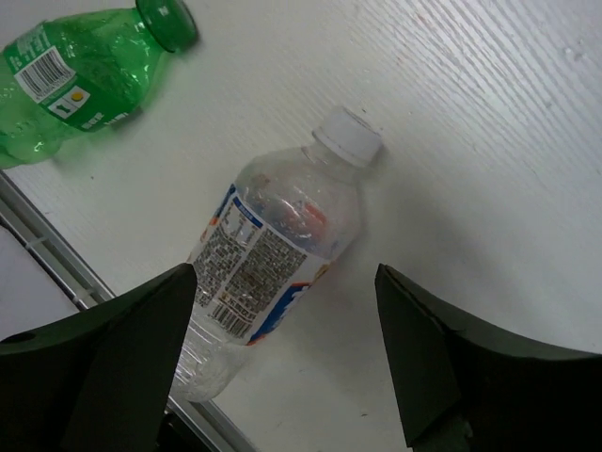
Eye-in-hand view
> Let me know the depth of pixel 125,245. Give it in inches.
11.4 in
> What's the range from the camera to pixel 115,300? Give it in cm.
10.2 cm
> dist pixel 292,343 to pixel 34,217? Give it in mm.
248 mm
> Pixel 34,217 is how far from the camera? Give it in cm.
31.6 cm
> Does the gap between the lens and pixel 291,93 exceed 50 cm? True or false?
false
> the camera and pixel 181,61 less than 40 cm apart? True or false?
true
